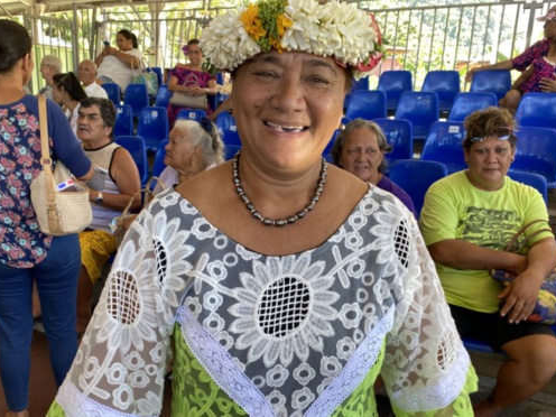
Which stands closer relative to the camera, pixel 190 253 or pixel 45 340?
pixel 190 253

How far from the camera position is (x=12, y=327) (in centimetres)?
226

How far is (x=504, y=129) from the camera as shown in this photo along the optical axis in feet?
8.93

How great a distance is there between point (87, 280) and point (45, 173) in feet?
4.34

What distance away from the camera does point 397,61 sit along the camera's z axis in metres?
9.77

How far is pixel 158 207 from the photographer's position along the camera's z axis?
1018mm

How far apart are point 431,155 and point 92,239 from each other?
115 inches

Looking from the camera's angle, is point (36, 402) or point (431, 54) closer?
point (36, 402)

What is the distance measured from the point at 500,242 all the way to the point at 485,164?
1.32 ft

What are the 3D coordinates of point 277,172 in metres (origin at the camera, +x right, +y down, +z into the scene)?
(0.00, -0.07, 1.03)

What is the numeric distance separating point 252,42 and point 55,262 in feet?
5.38

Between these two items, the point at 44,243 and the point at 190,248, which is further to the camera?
the point at 44,243

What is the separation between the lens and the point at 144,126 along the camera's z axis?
6480 millimetres

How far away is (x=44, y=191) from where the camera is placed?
6.75 ft

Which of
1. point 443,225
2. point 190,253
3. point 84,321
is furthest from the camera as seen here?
point 84,321

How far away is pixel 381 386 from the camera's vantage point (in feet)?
7.80

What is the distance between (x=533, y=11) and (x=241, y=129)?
23.1 feet

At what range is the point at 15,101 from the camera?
2.01m

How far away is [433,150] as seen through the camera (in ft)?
15.2

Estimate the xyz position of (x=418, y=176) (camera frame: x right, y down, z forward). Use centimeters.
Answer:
(98, -22, 365)

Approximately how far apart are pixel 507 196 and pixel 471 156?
10.8 inches

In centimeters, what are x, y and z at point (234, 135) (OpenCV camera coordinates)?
(-46, -78, 559)

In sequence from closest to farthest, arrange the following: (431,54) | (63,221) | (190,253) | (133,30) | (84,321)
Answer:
(190,253) → (63,221) → (84,321) → (431,54) → (133,30)
